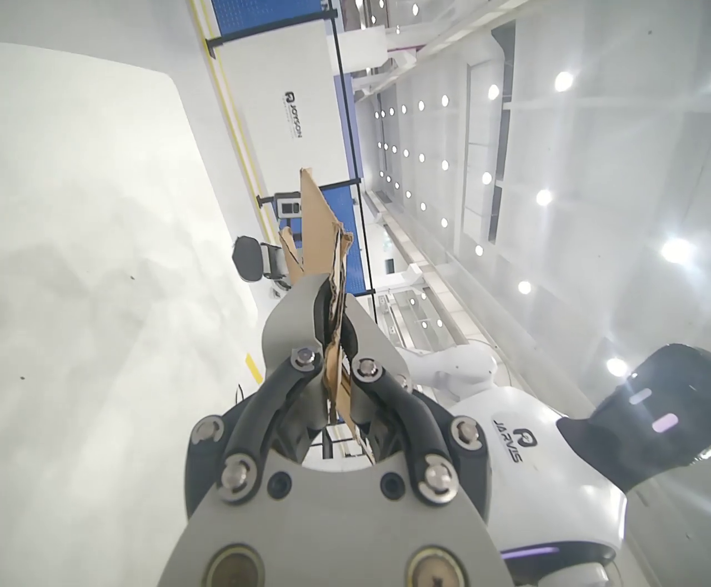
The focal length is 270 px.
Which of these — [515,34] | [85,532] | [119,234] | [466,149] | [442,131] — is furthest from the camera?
[442,131]

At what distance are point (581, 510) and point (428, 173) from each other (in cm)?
759.8

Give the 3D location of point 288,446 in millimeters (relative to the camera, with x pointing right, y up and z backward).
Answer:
(-16, -45, -79)

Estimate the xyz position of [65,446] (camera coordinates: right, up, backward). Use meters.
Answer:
(-0.243, -0.130, -0.213)

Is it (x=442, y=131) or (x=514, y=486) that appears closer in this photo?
(x=514, y=486)

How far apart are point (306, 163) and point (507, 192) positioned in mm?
3906

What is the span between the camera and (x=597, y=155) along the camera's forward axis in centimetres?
316.4

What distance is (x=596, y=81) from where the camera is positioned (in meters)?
2.929

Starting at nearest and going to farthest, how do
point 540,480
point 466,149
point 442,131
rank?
1. point 540,480
2. point 466,149
3. point 442,131

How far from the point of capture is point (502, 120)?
14.550 feet

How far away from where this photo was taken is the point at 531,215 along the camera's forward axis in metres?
4.332

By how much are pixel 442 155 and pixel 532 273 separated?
3.460 meters

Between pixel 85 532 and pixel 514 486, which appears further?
pixel 514 486

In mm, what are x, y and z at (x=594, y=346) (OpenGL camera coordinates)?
(3749, -696, -3709)

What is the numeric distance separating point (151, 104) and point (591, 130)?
16.006ft

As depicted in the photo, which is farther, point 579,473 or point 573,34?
point 573,34

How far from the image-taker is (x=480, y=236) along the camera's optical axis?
558.9cm

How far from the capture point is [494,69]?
4302mm

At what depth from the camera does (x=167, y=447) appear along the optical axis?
1.132ft

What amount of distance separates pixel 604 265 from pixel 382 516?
4916mm

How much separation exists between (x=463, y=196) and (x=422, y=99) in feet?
9.114

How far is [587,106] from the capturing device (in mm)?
3110

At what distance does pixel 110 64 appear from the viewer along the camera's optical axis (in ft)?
1.079
